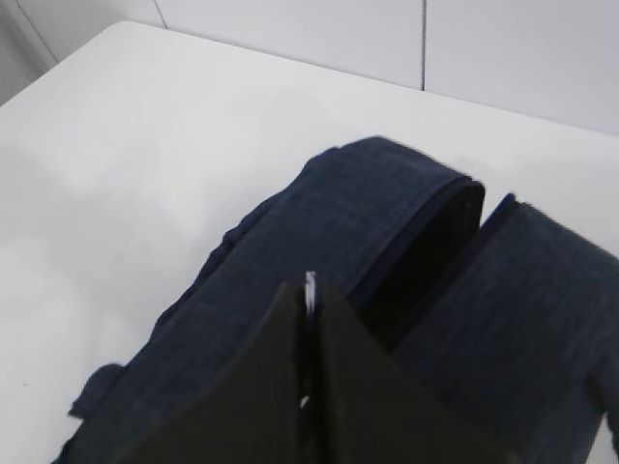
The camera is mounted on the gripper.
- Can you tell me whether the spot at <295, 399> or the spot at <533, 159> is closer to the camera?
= spot at <295, 399>
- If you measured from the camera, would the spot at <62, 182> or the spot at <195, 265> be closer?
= spot at <195, 265>
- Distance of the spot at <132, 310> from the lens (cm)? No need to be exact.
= 42
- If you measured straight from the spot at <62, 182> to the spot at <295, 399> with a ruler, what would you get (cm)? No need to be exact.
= 57
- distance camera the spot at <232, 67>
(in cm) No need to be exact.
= 65
